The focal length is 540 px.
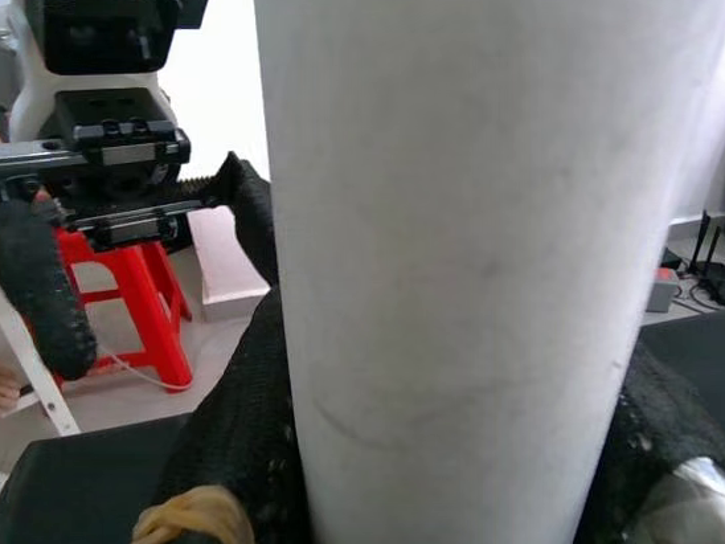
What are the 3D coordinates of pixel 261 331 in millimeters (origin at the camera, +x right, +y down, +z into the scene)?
(-14, 8, 73)

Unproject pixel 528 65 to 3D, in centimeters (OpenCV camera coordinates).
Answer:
(1.3, -1.6, 4.3)

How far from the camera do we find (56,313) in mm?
143

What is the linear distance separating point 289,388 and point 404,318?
0.062 ft

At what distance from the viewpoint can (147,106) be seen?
0.19 metres

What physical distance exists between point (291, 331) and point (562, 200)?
1.17 inches

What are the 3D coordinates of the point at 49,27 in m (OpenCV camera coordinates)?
(-0.101, -0.079, 0.176)

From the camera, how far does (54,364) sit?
0.14 m

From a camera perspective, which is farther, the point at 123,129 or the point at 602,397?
the point at 123,129

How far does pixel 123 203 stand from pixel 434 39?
0.19 meters

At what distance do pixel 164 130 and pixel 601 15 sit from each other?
17.3cm

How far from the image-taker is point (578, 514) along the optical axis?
0.200 ft

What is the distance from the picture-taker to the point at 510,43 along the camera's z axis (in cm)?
4.2

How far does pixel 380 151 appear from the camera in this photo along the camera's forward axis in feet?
0.16

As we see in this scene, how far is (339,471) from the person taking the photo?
55 millimetres

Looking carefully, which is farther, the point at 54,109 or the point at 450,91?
the point at 54,109

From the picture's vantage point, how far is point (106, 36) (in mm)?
182

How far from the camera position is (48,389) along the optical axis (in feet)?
3.17

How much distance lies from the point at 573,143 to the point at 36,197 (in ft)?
0.57

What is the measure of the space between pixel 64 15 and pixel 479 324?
18.3cm

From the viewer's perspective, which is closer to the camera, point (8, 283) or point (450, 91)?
point (450, 91)
